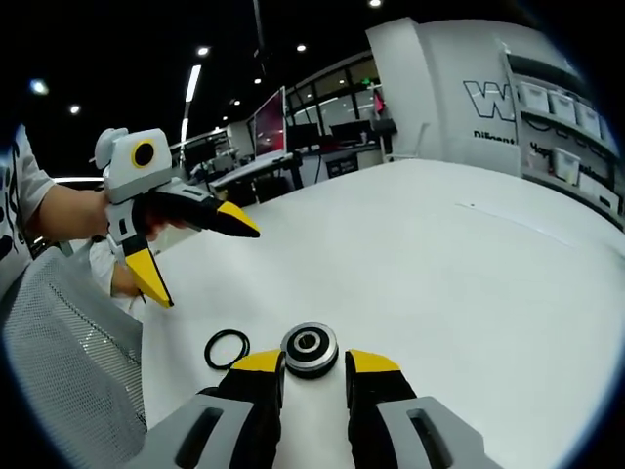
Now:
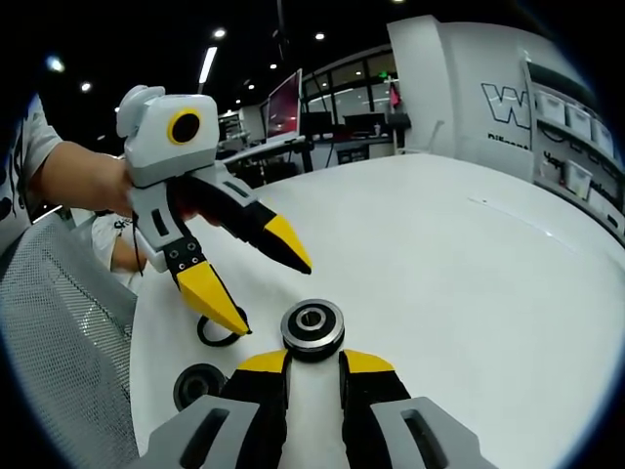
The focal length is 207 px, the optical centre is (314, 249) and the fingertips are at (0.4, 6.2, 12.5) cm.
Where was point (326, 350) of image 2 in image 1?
[322, 369]
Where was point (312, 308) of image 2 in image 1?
[307, 331]
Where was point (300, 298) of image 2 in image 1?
[296, 322]
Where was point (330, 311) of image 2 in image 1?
[324, 333]
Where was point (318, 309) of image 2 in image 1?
[313, 332]
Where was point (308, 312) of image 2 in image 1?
[304, 335]
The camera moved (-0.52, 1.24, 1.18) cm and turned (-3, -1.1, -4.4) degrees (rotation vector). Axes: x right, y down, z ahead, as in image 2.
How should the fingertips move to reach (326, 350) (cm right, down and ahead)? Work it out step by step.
Same point in image 1: (322, 369)
Lens distortion: too large to triangulate
Estimated depth ~ 11.7 cm
Right of the camera ~ 0.7 cm
Down from the camera ~ 6.3 cm
From the fingertips = (right, down, depth) - fingertips = (0.7, 6.3, 11.7) - (0.4, 6.2, 12.5) = (0.3, 0.1, -0.8) cm
If I closed now, would that point be between the fingertips? yes
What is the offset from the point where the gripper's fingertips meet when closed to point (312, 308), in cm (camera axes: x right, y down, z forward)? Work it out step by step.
Same point in image 1: (307, 331)
Lens distortion: too large to triangulate
Estimated depth ~ 13.6 cm
Right of the camera = (x - centre x) * depth / focal length = (312 - 314) * 13.6 / 207 = -0.1 cm
Down from the camera = (y - centre y) * depth / focal length = (308 - 249) * 13.6 / 207 = 3.9 cm
From the fingertips = (right, down, depth) - fingertips = (-0.1, 3.9, 13.6) - (0.4, 6.2, 12.5) = (-0.5, -2.3, 1.1) cm
If I closed now, would that point be between the fingertips? no
